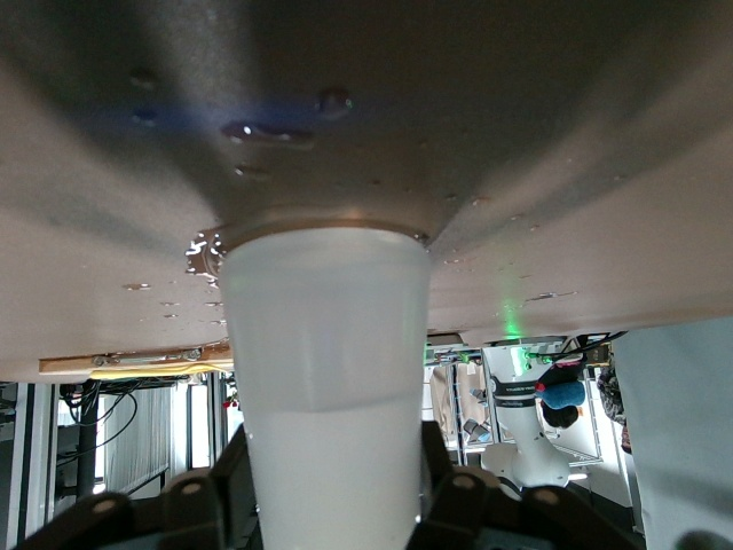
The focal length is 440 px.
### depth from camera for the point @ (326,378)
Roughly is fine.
12 cm.

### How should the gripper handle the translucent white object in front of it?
Grip it gently and keep it level so it isn't crushed and nothing spills.

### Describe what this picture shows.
An upside-down view shows a translucent white cup between black gripper fingers against a table surface dotted with liquid drops, with a white robot arm and metal frames in the background.

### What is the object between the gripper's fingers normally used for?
Holding drinks

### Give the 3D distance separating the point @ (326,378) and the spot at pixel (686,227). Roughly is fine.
14 cm.

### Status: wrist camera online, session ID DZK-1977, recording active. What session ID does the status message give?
DZK-1977

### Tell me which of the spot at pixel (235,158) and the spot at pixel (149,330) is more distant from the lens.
The spot at pixel (149,330).

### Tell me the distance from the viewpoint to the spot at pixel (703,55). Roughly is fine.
6 cm.

